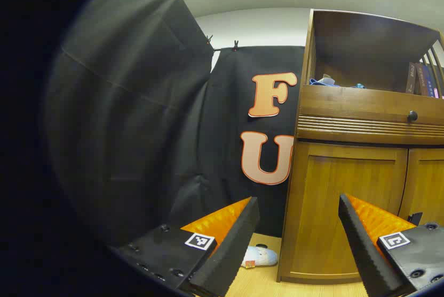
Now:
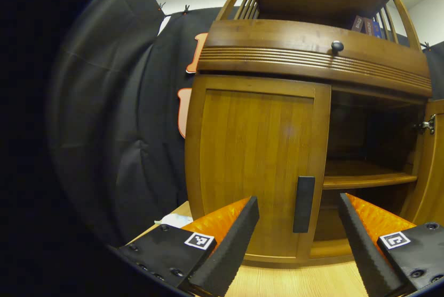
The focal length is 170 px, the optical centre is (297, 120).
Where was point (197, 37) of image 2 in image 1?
[255, 79]
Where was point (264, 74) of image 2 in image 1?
[358, 142]
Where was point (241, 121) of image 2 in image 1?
[340, 181]
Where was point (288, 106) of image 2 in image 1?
[376, 168]
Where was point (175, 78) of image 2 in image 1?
[236, 120]
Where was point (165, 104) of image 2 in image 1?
[226, 143]
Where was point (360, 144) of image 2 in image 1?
hidden
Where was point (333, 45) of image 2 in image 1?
[409, 114]
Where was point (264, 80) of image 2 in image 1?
[359, 148]
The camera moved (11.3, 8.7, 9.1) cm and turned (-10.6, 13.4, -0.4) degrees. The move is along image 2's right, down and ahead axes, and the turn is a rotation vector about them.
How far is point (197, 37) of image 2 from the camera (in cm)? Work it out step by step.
In image 1: (255, 79)
Lens distortion: too large to triangulate
Depth by eye ≈ 79.6 cm
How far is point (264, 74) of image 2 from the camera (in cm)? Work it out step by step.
In image 1: (358, 142)
Lens distortion: too large to triangulate
Depth by eye ≈ 31.3 cm
